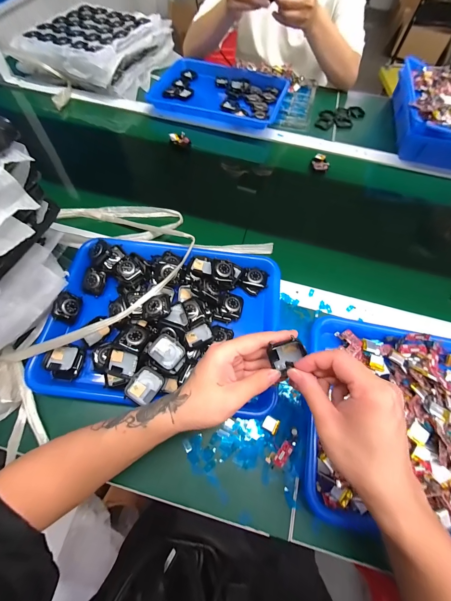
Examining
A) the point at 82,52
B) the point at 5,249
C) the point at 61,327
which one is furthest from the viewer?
the point at 82,52

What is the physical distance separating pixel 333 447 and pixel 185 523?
29.6 centimetres

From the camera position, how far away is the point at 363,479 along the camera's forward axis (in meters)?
0.190

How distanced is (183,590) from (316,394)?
1.053ft

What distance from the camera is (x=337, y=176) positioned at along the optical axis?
0.744 m

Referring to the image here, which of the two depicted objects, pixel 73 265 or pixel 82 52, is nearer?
pixel 73 265

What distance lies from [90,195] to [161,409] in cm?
138.8

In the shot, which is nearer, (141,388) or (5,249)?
(5,249)

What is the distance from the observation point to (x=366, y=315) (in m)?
0.416

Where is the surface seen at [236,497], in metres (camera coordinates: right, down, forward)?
(0.013, 0.237, 0.302)

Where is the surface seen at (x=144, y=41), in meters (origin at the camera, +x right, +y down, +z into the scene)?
(-0.219, -0.702, 0.679)

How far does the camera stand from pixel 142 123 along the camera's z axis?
0.763 meters

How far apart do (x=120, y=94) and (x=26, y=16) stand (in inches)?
45.99

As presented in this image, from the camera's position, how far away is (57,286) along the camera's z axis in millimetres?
357

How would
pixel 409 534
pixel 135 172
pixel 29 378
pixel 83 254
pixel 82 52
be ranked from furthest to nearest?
pixel 135 172 > pixel 82 52 > pixel 83 254 > pixel 29 378 > pixel 409 534

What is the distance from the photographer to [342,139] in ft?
2.196

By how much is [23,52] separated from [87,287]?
69.3cm

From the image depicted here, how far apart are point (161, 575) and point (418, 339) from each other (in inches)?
19.03

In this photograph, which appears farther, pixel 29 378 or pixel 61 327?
pixel 61 327

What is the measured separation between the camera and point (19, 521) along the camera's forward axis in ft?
0.777

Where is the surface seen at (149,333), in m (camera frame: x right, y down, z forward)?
(-0.109, 0.047, 0.360)

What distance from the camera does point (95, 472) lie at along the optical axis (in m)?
0.265

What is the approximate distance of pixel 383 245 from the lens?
1.165m
